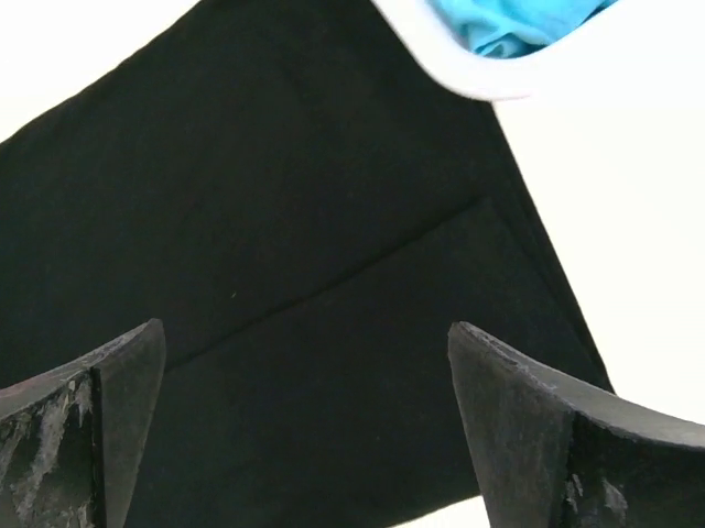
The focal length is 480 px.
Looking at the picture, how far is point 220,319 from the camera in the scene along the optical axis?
31.3cm

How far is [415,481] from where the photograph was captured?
0.275 meters

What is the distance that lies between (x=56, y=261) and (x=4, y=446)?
0.338m

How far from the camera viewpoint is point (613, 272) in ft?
0.826

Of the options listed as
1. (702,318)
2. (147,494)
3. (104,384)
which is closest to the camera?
(104,384)

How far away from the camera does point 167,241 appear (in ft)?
1.070

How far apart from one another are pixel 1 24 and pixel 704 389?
0.558m

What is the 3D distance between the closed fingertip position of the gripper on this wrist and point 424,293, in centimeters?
14.0

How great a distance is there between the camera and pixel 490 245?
26.7cm

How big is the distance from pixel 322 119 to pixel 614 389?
0.727ft

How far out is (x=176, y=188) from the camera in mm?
325

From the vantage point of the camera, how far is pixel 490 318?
0.266m

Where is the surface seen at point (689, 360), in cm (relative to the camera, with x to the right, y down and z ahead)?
(16.4, 4.7, 24.2)

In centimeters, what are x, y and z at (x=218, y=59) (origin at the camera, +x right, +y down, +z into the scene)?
(-9.2, -13.9, 31.9)

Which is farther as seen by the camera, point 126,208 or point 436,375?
point 126,208

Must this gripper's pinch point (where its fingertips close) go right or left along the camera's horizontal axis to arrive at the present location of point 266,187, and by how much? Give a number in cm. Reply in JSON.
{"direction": "left", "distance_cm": 4.2}

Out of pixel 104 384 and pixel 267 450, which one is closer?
pixel 104 384

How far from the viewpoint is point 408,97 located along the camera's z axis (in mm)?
282

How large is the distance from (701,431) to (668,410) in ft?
0.669

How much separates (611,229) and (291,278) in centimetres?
18.0

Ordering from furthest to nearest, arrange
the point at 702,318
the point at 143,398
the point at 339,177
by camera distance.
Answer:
the point at 339,177 > the point at 702,318 > the point at 143,398

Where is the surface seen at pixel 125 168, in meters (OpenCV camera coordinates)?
(-0.167, -0.070, 0.338)

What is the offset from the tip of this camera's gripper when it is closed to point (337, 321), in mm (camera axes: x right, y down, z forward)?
(5, 14, 142)

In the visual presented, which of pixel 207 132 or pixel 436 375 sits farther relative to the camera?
pixel 207 132

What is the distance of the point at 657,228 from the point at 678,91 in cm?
6.8

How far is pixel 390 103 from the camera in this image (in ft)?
0.936

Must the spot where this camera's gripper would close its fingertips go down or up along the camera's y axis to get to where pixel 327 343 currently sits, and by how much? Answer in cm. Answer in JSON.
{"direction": "down", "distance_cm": 2.7}
